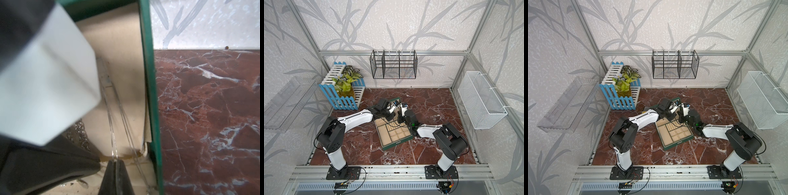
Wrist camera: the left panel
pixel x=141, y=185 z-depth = 4.4 inches
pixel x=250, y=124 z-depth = 8.4 inches
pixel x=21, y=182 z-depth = 2.1 inches
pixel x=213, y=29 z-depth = 14.0 inches
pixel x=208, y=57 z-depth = 13.1 inches
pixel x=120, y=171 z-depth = 3.1 inches
